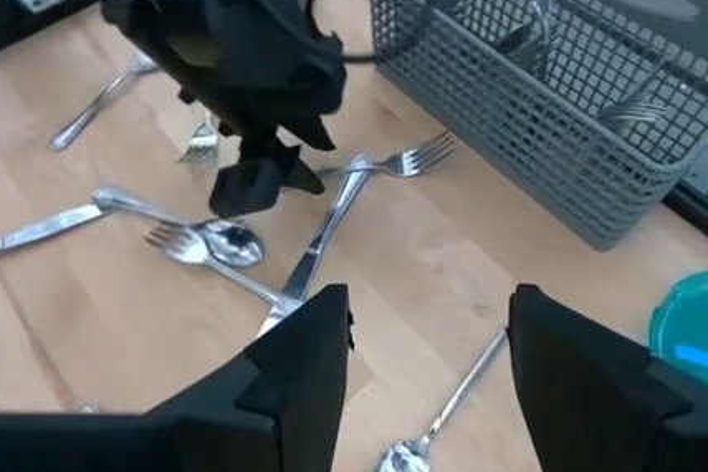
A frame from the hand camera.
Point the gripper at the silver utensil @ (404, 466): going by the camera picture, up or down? down
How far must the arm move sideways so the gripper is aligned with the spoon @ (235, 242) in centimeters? 13.8cm left
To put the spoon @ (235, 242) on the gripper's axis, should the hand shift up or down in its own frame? down
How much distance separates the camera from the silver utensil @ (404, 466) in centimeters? 36.8cm
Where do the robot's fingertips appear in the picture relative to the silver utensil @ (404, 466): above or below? above
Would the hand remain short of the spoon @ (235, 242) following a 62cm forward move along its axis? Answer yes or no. no
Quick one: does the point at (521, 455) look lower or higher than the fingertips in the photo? lower
